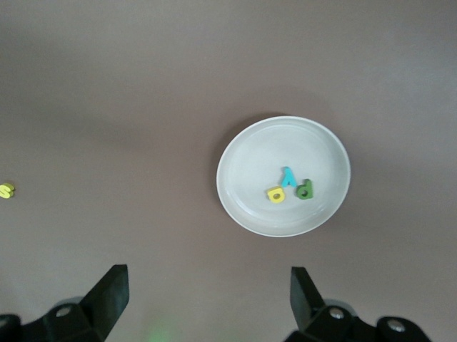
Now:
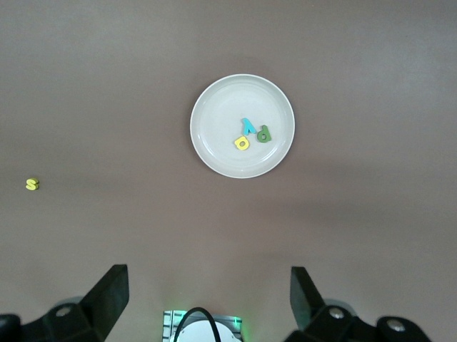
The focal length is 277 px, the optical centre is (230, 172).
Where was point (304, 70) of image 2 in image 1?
[375, 124]
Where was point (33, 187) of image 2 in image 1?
[7, 195]
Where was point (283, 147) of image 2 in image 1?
[326, 210]
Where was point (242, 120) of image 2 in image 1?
[283, 169]
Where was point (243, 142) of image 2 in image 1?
[278, 195]
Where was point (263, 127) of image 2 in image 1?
[306, 181]
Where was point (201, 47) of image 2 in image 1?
[253, 69]
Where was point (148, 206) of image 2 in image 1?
[147, 241]
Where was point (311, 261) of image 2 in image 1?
hidden
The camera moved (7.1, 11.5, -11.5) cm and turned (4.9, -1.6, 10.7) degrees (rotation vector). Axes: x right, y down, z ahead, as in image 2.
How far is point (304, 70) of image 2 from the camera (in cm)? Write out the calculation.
Same point in image 1: (375, 124)
Lens distortion: small
Corrected for the turn = (375, 124) rotated by (-4.9, 1.6, -10.7) degrees = (373, 121)
Disparity in x = 373 - 304 = 69 px
Pixels from centre = 373 - 230 = 143 px
Depth = (focal length * move right - pixels from centre * move ahead) / disparity = (277 * 7.1 - 143 * (-11.5)) / 69 = (1966.7 - (-1644.5)) / 69 = 3611.2 / 69 = 52.3 cm
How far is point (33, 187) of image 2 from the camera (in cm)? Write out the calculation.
Same point in image 1: (7, 195)
Lens distortion: small
Corrected for the turn = (7, 195) rotated by (-4.9, 1.6, -10.7) degrees = (26, 259)
Disparity in y = 259 - 187 = 72 px
Pixels from centre = 259 - 172 = 87 px
Depth = (focal length * move down - pixels from centre * move ahead) / disparity = (277 * 11.5 - 87 * (-11.5)) / 72 = (3185.5 - (-1000.5)) / 72 = 4186 / 72 = 58.1 cm
